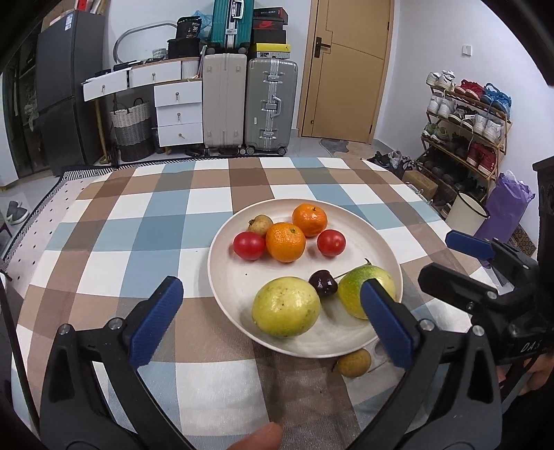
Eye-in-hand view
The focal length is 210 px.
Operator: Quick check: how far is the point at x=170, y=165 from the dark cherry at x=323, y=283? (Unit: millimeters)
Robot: Roughly 410 millimeters.
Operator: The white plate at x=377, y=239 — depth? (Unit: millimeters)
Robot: Roughly 265 millimeters from the viewpoint.
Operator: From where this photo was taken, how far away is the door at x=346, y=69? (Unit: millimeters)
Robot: It's roughly 1965 millimeters from the lens.
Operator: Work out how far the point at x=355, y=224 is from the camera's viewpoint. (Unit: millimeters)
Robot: Roughly 293 millimeters.
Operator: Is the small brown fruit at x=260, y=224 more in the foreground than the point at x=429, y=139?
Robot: yes
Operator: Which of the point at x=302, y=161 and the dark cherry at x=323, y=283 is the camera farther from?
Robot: My answer is the point at x=302, y=161.
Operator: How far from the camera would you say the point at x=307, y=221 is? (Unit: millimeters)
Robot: 272 millimeters or so.
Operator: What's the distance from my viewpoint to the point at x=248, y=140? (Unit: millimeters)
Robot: Roughly 1714 millimeters.
